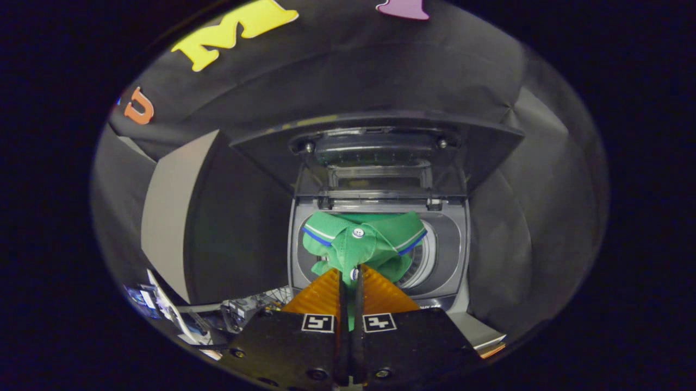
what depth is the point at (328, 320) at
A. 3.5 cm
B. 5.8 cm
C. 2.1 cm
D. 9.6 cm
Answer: B
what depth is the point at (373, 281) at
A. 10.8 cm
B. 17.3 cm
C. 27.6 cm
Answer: A
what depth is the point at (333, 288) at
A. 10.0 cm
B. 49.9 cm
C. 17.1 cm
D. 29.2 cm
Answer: A
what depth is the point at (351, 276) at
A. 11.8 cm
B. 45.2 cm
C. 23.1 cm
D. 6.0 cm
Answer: A
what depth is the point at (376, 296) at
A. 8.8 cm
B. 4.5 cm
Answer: A
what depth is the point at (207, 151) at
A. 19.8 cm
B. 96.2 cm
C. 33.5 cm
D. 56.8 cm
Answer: A
